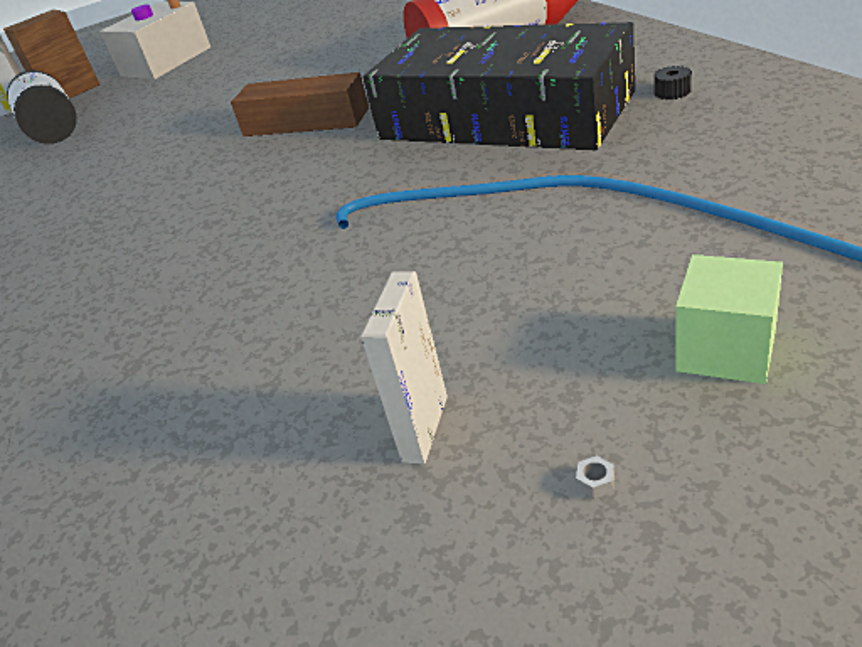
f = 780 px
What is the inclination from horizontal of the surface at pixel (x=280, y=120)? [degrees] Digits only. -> 90
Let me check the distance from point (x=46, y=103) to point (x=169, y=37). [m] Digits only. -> 0.160
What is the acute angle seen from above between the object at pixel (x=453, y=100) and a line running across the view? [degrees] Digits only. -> 27
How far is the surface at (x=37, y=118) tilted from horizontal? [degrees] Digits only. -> 90
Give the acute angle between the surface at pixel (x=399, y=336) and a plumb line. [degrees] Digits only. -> 0
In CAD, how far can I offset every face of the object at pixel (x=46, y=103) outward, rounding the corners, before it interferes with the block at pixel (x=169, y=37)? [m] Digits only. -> 0.070
